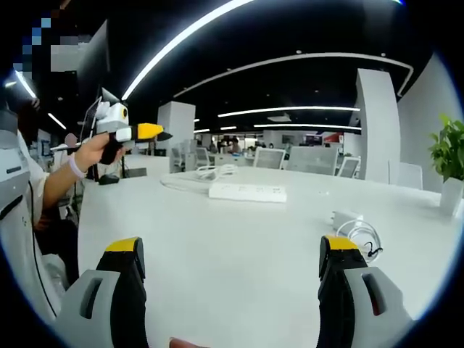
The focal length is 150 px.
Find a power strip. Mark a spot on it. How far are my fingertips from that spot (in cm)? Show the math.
Where the fingertips would meet: at (244, 235), depth ~ 12.8 cm
Power strip: at (221, 191), depth ~ 40.3 cm
Ahead = object depth - fingertip depth = 40.3 - 12.8 = 27.5 cm
Right of the fingertips ~ -3.8 cm
Down from the fingertips ~ -0.7 cm
Straight-line distance = sqrt(ahead**2 + right**2 + down**2) = sqrt(27.5**2 + (-3.8)**2 + (-0.7)**2) = 27.8 cm
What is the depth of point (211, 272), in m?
0.142
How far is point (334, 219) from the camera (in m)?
0.219
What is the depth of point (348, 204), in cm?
34.6
